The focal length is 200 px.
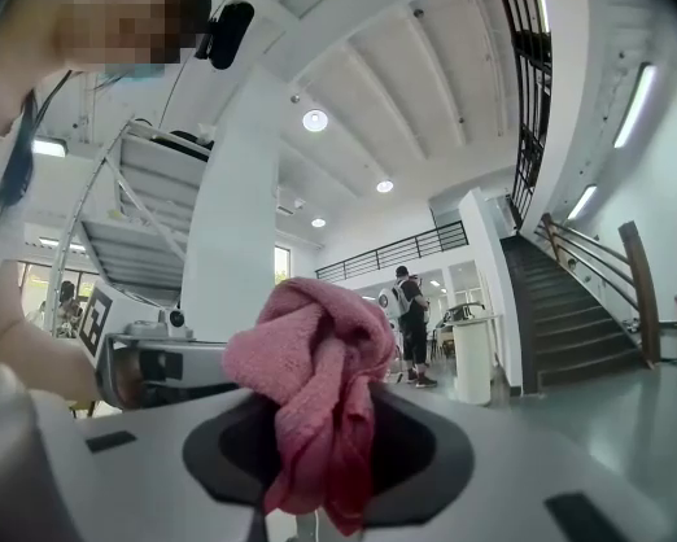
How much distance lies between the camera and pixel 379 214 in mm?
6178

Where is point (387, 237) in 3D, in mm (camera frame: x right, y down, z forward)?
(1496, -1032, 5927)

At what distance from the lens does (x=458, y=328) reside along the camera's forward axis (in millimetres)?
1413

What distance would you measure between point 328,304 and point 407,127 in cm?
522.0

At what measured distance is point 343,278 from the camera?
22.823 feet

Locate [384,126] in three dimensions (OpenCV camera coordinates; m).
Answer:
(1.037, -3.326, 3.916)

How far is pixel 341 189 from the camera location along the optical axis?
19.563 feet

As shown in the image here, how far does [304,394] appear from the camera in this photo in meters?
0.07

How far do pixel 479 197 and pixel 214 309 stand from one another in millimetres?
2270

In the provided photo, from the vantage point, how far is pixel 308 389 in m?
0.08

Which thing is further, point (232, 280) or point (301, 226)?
point (301, 226)

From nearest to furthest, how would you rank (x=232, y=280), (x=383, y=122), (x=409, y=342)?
1. (x=232, y=280)
2. (x=409, y=342)
3. (x=383, y=122)

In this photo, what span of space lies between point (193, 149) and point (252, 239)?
61.7cm

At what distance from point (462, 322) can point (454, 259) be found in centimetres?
364.0

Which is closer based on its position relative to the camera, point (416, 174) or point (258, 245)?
point (258, 245)

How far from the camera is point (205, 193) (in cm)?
53.9

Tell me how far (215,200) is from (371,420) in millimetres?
656

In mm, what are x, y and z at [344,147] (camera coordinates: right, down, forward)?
(141, -3068, 4454)

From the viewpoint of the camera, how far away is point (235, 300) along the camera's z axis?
0.51 m

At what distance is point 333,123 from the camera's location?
377.9 centimetres

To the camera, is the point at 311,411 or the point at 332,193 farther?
the point at 332,193

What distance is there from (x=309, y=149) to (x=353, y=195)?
7.334ft

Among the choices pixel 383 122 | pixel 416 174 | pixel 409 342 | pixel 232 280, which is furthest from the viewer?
pixel 416 174
